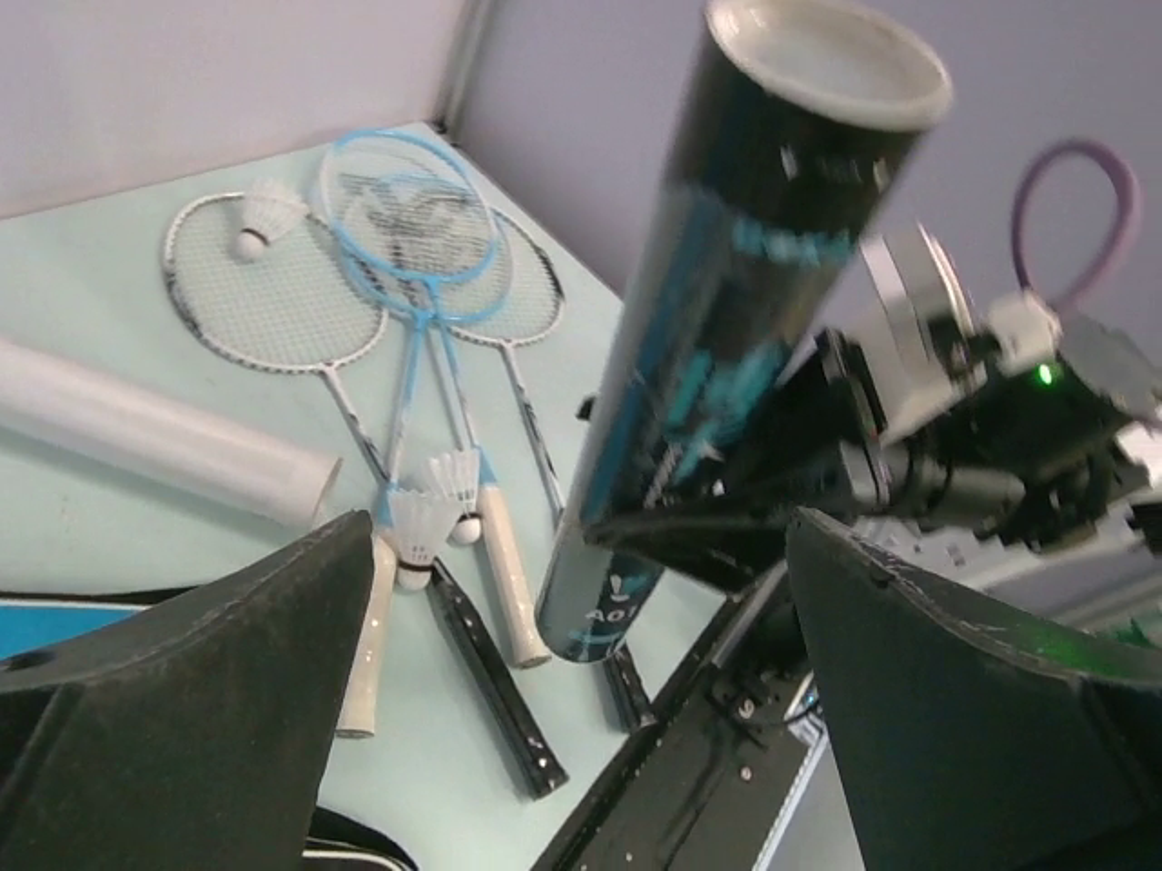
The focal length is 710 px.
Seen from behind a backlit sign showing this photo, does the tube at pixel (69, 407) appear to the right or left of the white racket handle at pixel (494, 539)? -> Right
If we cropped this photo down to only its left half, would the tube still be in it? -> Yes
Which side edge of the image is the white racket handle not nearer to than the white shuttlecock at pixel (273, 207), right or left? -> Left
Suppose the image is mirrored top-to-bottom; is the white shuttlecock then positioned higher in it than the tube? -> No
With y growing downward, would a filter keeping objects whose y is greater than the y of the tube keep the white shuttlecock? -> No
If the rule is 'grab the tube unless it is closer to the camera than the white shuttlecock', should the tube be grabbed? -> No
